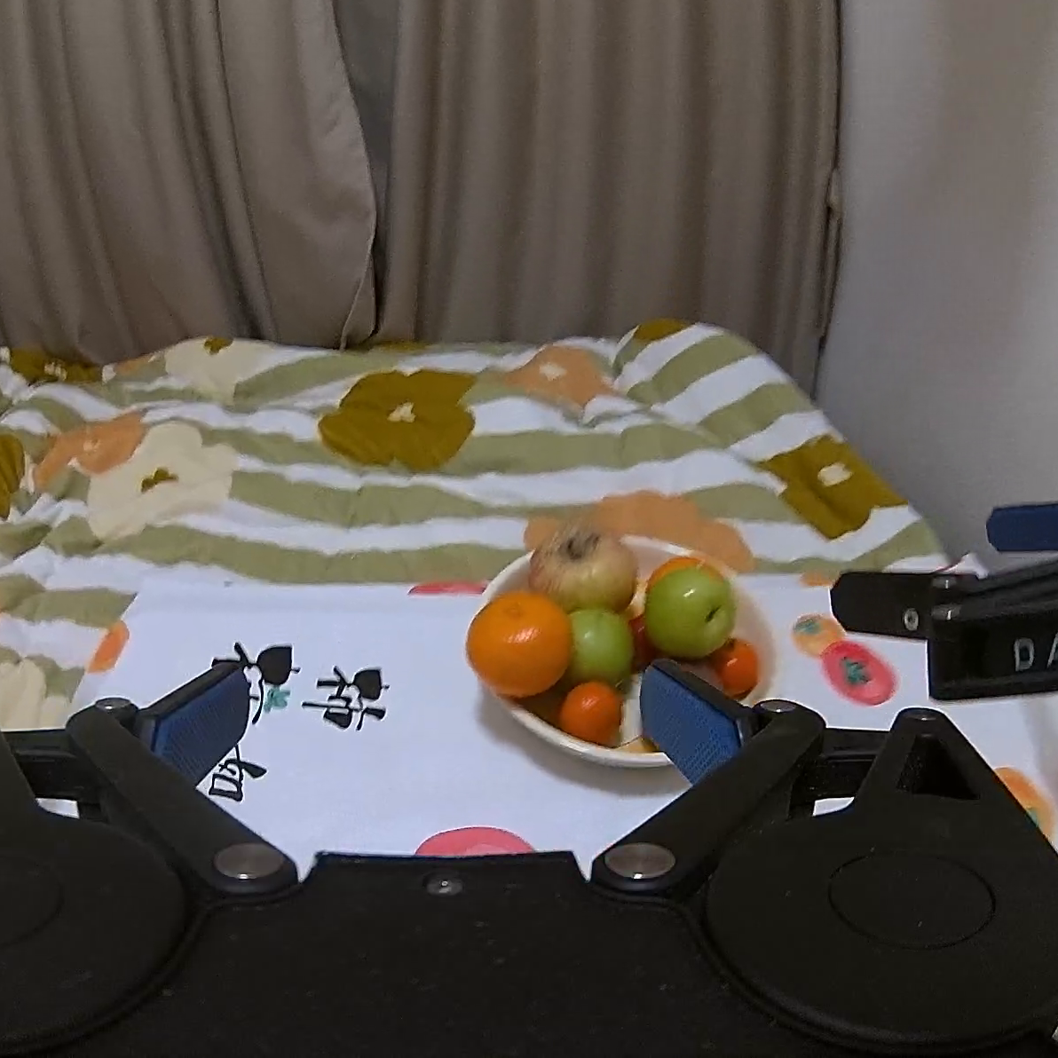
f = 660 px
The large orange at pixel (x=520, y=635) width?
0.056 m
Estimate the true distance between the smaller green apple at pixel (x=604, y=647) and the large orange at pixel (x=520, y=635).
0.060 m
